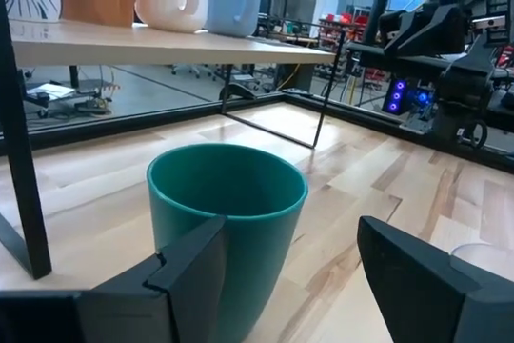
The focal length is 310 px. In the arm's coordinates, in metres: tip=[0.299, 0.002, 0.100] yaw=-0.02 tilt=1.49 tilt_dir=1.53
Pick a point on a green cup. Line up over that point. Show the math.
Green cup: pixel (228, 180)
Going straight down, the gripper lands: below the image
Gap right in the image ≈ -0.028 m
Gap up in the image ≈ 0.076 m
Image right, in the arm's axes = (cos(yaw), sin(yaw)) = (cos(-0.02), sin(-0.02)) = (1.000, -0.020)
Image up, in the arm's axes = (-sin(yaw), cos(yaw)) = (0.020, 1.000)
Move = gap right × image right + gap up × image up = -0.028 × (1.000, -0.020) + 0.076 × (0.020, 1.000) = (-0.026, 0.077) m
New position = tip + move = (0.299, 0.002) + (-0.026, 0.077) = (0.273, 0.079) m
Length of the move = √((-0.026)² + 0.077²) = 0.081 m
Lined up already (within 0.02 m)? 0.081 ≥ 0.02, so no
